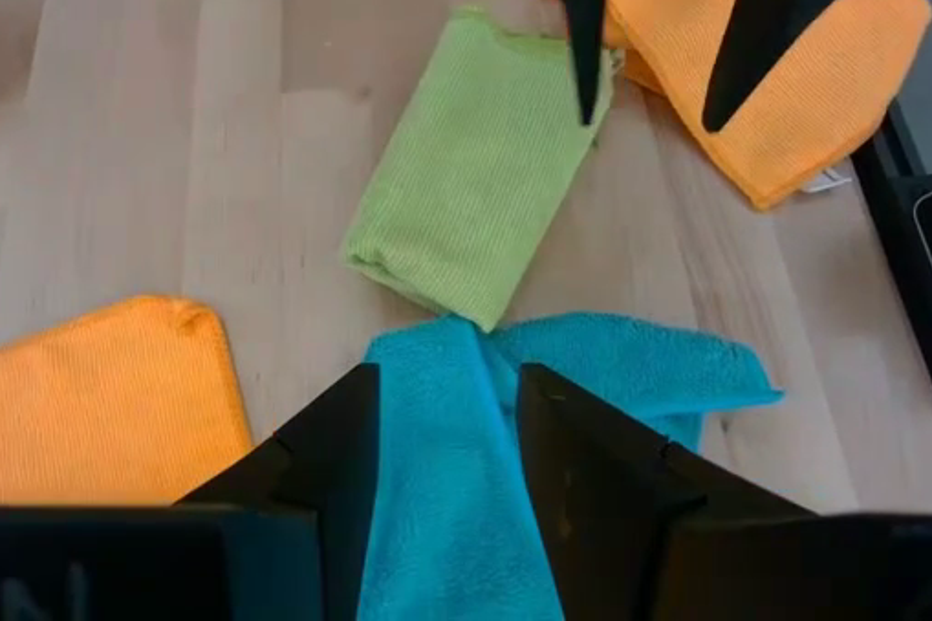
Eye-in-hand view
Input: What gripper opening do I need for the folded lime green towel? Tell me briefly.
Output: Probably around 79 mm.
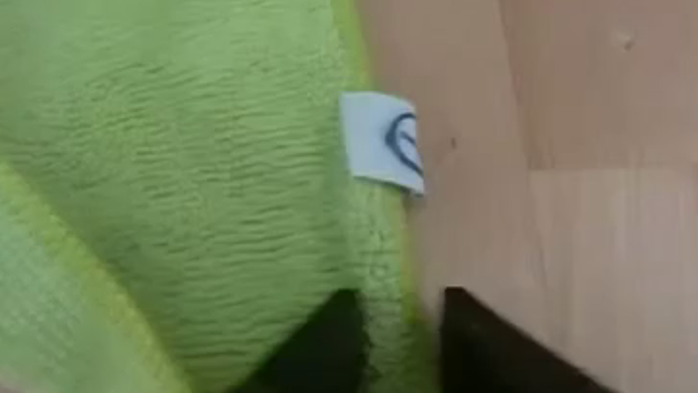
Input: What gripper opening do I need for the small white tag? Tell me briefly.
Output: Probably around 12 mm.
